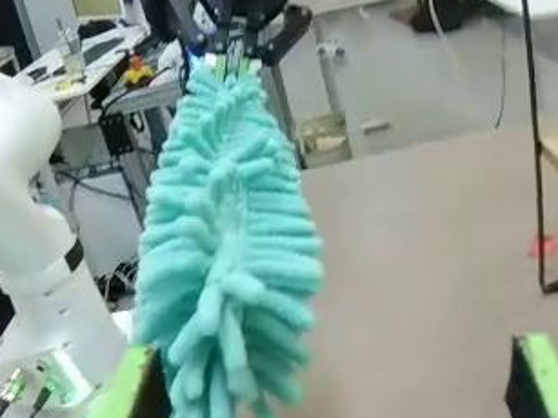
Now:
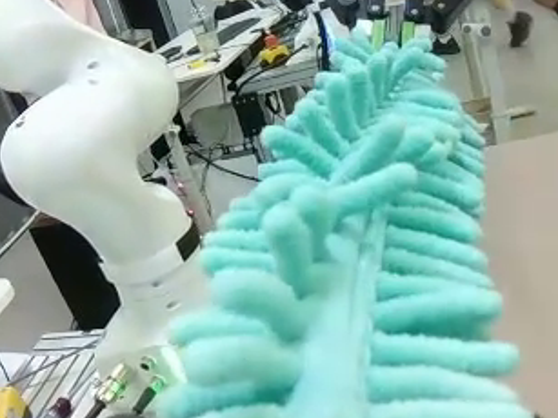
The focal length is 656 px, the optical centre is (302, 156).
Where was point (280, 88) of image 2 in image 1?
[144, 108]
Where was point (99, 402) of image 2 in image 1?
[3, 402]
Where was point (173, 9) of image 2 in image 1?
[36, 28]
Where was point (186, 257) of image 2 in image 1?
[73, 268]
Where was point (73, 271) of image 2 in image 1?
out of view
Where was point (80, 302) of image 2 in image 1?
out of view
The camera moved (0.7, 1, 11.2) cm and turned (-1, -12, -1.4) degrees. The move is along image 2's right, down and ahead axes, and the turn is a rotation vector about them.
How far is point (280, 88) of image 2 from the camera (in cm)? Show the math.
In image 1: (144, 108)
Lens distortion: small
Corrected for the turn = (144, 108) rotated by (1, 12, 1.4) degrees = (286, 96)
Shift in y = 96 - 88 = 8 px, too small to triangulate
Depth by eye ≈ 207.2 cm
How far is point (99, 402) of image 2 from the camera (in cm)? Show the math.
In image 1: (3, 402)
Lens distortion: too large to triangulate
Depth by eye ≈ 68.7 cm
